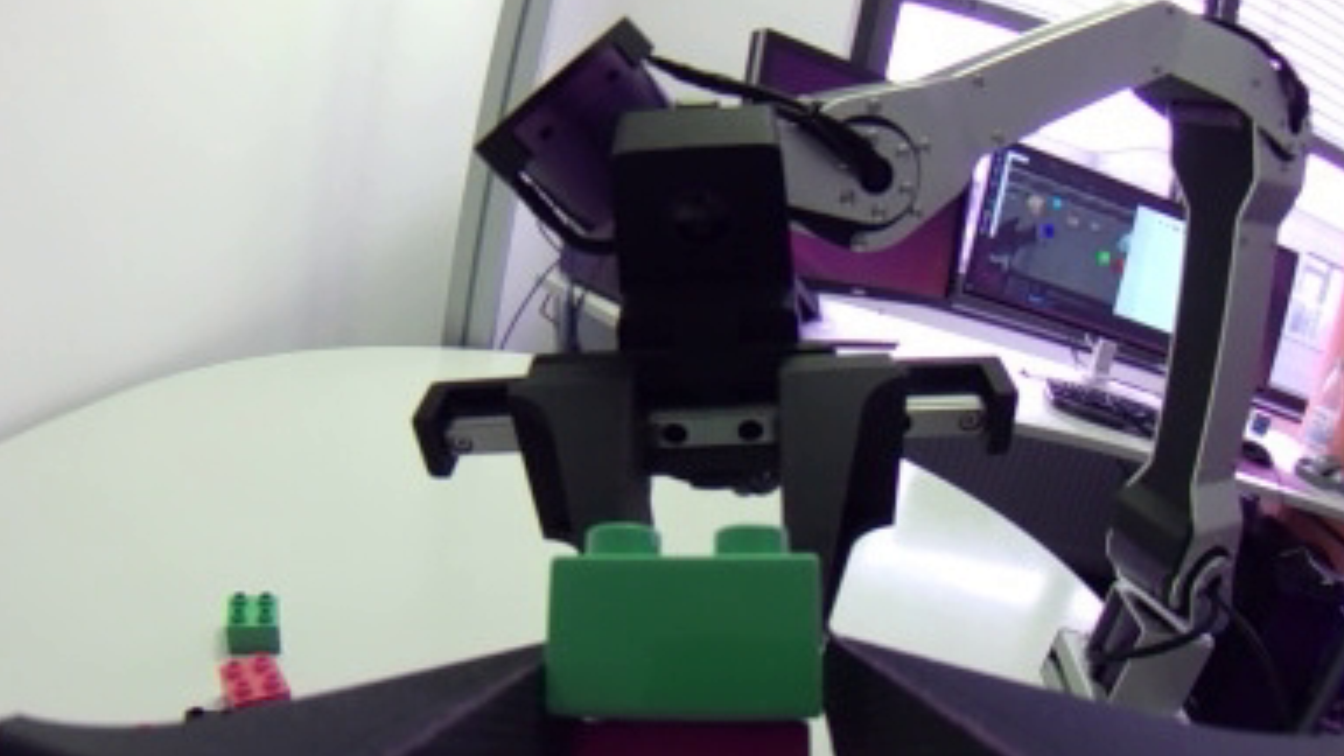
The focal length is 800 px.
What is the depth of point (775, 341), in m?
0.21
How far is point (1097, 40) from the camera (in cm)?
31.7
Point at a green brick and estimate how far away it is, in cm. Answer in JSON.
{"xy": [687, 631], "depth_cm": 8.9}
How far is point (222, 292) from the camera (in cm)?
79.9
